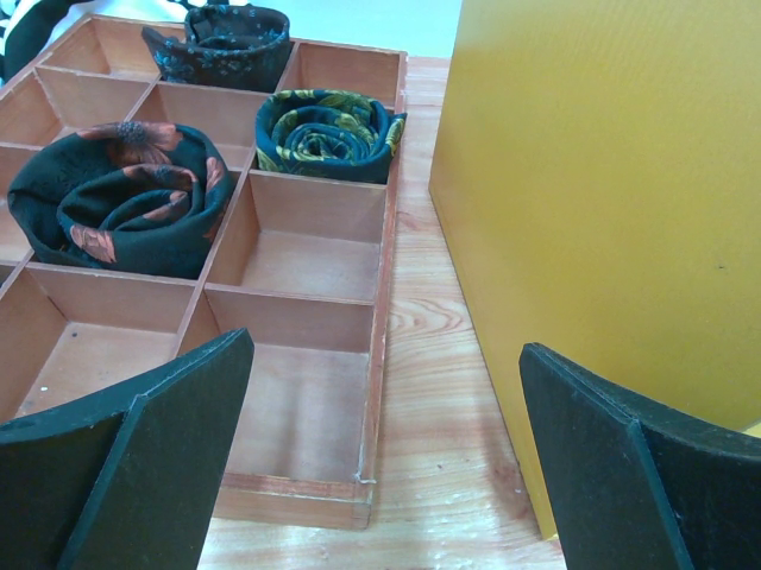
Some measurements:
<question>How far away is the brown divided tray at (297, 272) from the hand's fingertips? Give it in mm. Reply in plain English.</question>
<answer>Distance from the fingertips to the brown divided tray at (297, 272): 148 millimetres.</answer>
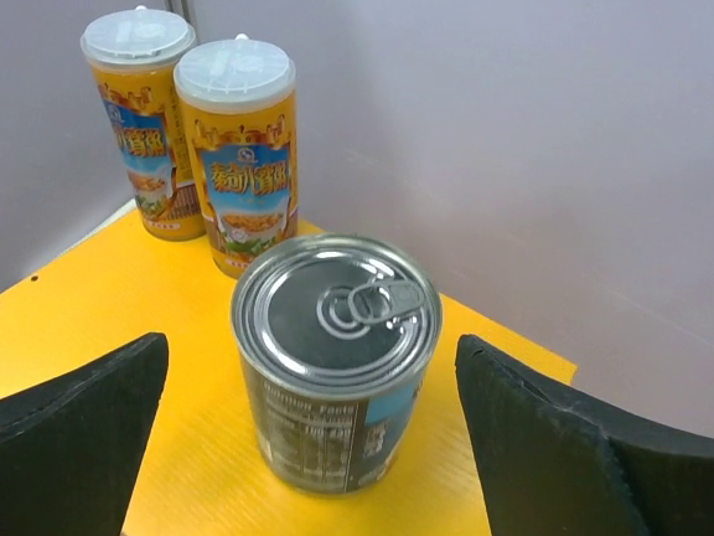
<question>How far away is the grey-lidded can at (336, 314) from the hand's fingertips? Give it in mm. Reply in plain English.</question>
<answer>Distance from the fingertips to the grey-lidded can at (336, 314): 51 millimetres.</answer>
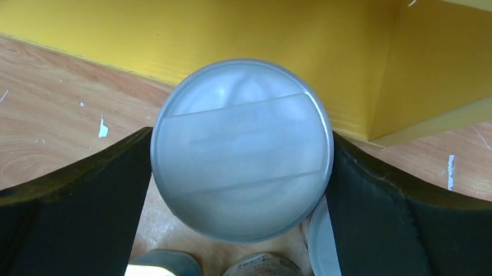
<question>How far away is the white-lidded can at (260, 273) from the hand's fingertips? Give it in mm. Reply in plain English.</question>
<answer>Distance from the fingertips to the white-lidded can at (260, 273): 75 millimetres.</answer>
